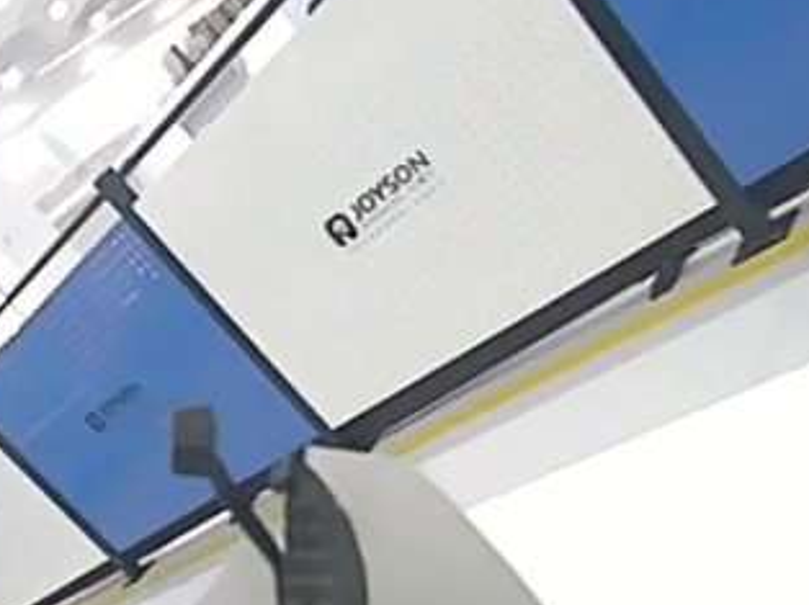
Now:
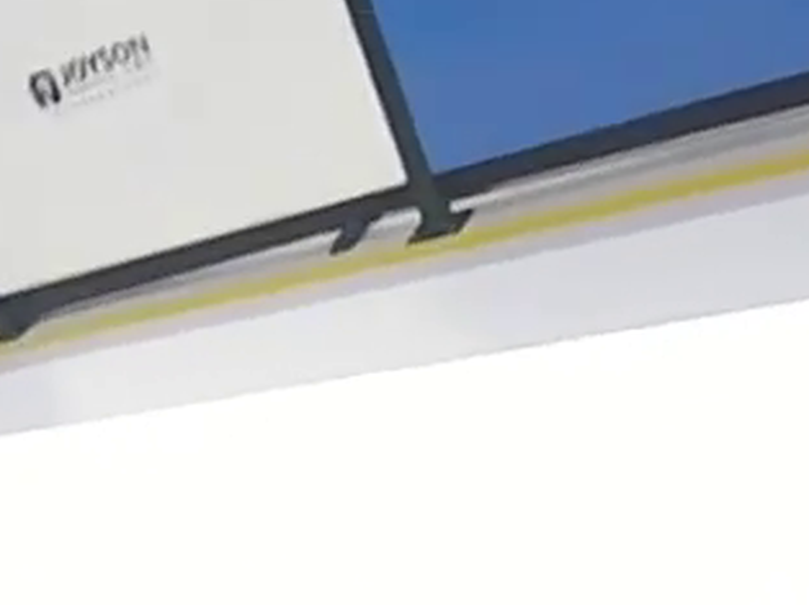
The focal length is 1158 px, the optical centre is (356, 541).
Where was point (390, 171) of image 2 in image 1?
[695, 199]
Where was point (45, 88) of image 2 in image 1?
[341, 229]
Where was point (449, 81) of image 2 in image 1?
[735, 94]
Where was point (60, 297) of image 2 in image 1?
[395, 413]
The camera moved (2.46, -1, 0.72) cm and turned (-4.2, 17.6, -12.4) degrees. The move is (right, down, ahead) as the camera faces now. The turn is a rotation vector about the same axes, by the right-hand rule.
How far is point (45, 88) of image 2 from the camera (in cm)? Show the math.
Match in image 1: (341, 229)
Lens distortion: small
With the camera's turn undone = (341, 229) rotated by (4.2, -17.6, 12.4) degrees = (54, 84)
Shift in x = 54 - 45 = 9 px, too small to triangulate
Depth by eye ≈ 254.5 cm
